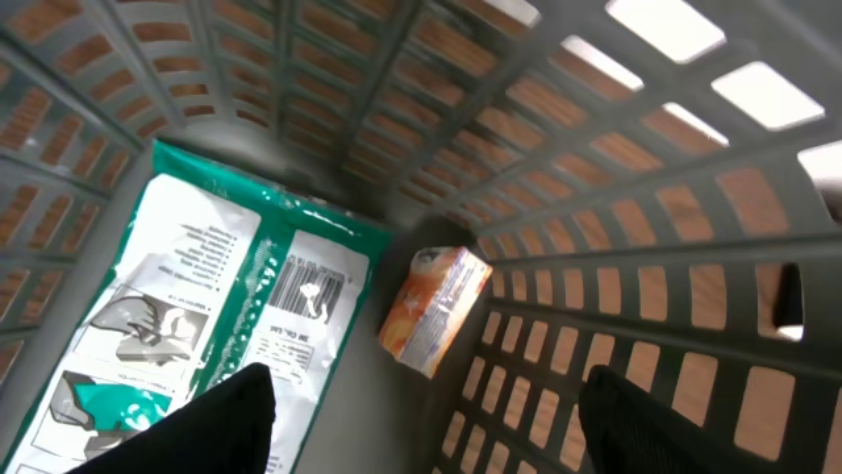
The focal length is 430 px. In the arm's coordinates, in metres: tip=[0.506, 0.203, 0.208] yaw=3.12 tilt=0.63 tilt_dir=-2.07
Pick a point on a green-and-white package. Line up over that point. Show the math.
Green-and-white package: at (234, 285)
Going straight down, the gripper lands at: (331, 319)
Error right in the image ≈ -0.054 m
Error up in the image ≈ 0.020 m
Image right, in the arm's axes = (cos(yaw), sin(yaw)) = (cos(3.12), sin(3.12)) = (-1.000, 0.022)
Image up, in the arm's axes = (-sin(yaw), cos(yaw)) = (-0.022, -1.000)
Move = error right × image right + error up × image up = -0.054 × (-1.000, 0.022) + 0.020 × (-0.022, -1.000) = (0.054, -0.021) m
Goal = tip + move = (0.506, 0.203) + (0.054, -0.021) = (0.560, 0.182) m
Length of the move = √(0.054² + (-0.021)²) = 0.058 m
Already lined up (within 0.02 m)? 0.058 ≥ 0.02, so no
